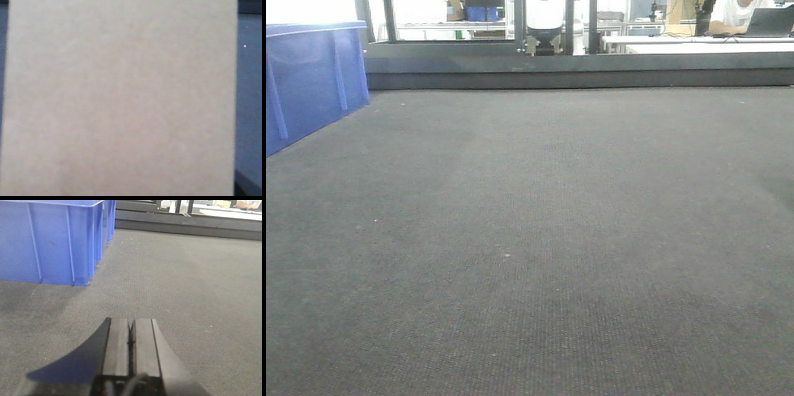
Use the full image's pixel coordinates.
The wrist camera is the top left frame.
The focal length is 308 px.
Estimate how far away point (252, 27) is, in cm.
90.2
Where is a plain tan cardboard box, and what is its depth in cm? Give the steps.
Pixel: (120, 82)
Edge pixels: (3, 104), (235, 109)
Size in the image = sqrt((235 - 3)^2 + (109 - 104)^2) = 232 px
Actual size ≈ 5.9 cm
Distance from the camera = focal length * actual size / size in the image = 308 * 5.9 / 232 = 7.8 cm
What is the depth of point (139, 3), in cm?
7.9
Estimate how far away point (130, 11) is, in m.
0.08
